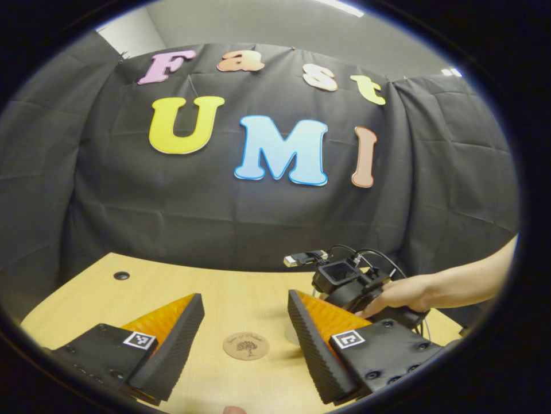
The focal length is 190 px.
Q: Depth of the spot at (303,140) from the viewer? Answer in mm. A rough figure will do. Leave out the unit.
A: 801
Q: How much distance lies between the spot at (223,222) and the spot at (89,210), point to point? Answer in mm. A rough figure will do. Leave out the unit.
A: 730
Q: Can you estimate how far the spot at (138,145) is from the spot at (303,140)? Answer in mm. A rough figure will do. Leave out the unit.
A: 776
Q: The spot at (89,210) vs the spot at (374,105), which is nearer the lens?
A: spot at (89,210)
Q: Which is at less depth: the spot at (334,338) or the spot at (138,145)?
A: spot at (334,338)
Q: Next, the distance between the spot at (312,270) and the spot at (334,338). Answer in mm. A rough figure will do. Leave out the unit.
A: 858
